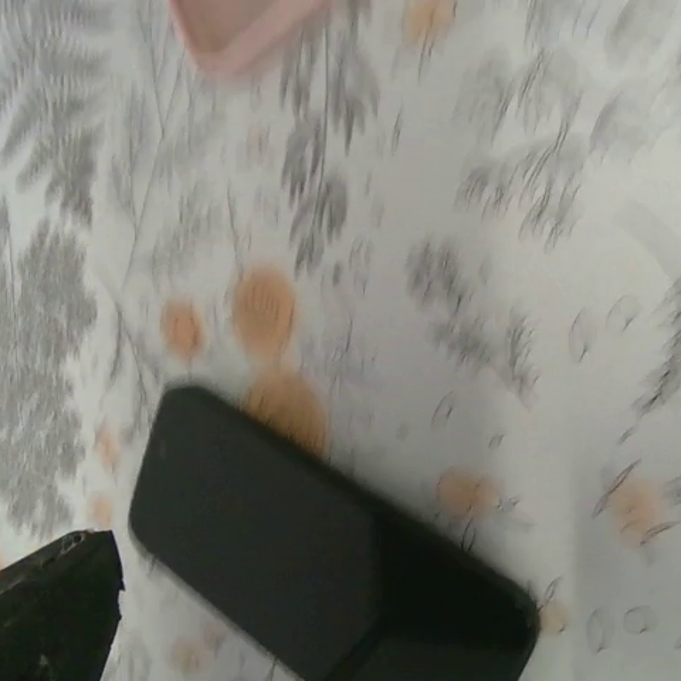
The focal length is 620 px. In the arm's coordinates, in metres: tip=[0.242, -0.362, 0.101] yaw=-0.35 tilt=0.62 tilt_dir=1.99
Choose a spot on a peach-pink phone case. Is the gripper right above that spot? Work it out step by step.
Peach-pink phone case: at (233, 36)
Spot straight below the gripper: (539, 462)
Offset right in the image: about -0.099 m
Offset up in the image: about 0.137 m
Image right, in the arm's axes = (cos(yaw), sin(yaw)) = (cos(-0.35), sin(-0.35)) = (0.939, -0.343)
Image up, in the arm's axes = (-sin(yaw), cos(yaw)) = (0.343, 0.939)
Move = offset right * image right + offset up * image up = -0.099 * (0.939, -0.343) + 0.137 * (0.343, 0.939) = (-0.046, 0.163) m
Target = tip + move = (0.242, -0.362) + (-0.046, 0.163) = (0.196, -0.199) m
Length of the move = sqrt((-0.046)^2 + 0.163^2) = 0.169 m
Lined up (within 0.02 m)? 0.169 >= 0.02, so no
